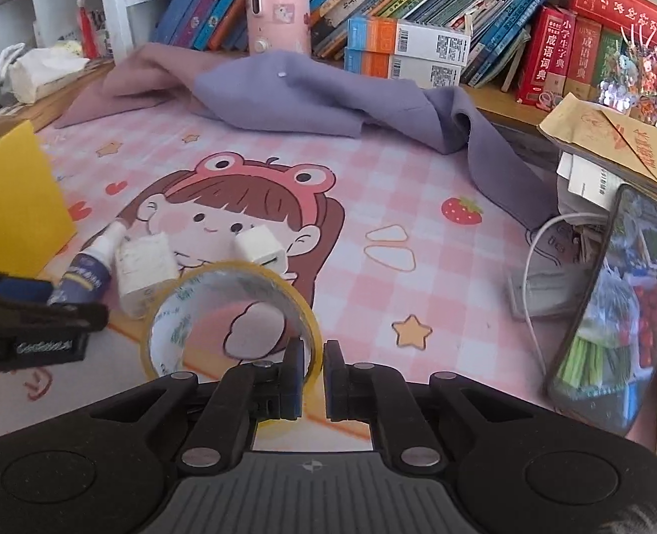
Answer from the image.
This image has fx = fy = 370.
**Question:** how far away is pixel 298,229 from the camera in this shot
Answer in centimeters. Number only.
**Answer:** 28.9

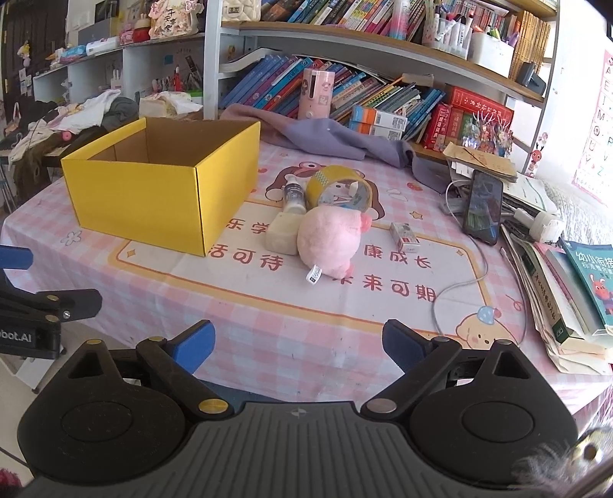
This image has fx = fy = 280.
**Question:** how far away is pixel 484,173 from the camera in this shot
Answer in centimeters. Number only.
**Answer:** 48.7

